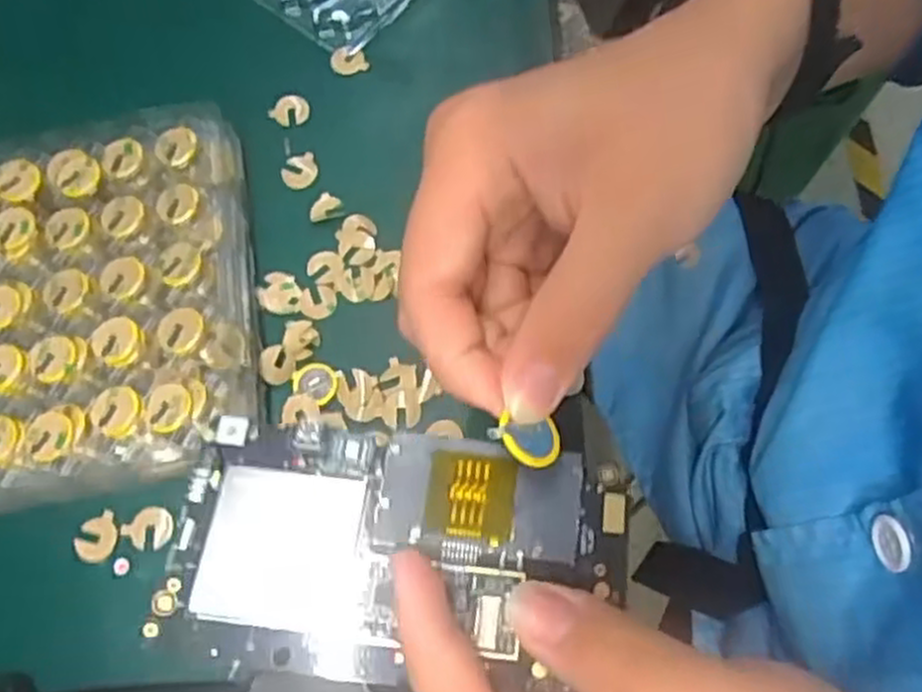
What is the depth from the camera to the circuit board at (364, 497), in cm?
22.1
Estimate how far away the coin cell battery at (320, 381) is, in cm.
36.5
